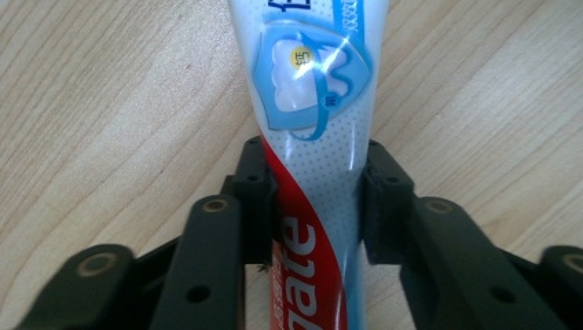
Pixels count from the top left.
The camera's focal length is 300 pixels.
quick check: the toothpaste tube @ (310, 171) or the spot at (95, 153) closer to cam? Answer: the toothpaste tube @ (310, 171)
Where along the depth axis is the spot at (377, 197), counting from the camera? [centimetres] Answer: 8 centimetres
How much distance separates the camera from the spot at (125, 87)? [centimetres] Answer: 10 centimetres
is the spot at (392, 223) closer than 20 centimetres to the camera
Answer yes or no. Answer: yes
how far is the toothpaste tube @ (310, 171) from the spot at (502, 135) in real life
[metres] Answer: 0.09 metres
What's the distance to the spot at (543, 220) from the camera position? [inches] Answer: 5 inches
